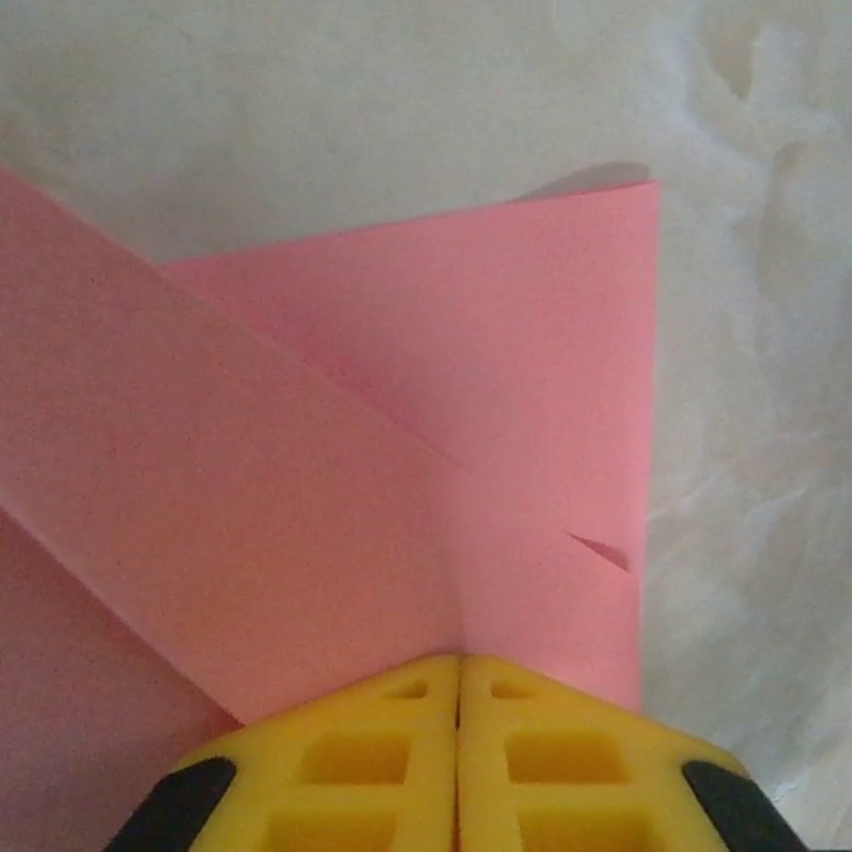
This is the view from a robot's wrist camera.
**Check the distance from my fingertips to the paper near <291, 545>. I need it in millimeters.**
Looks like 35 mm.

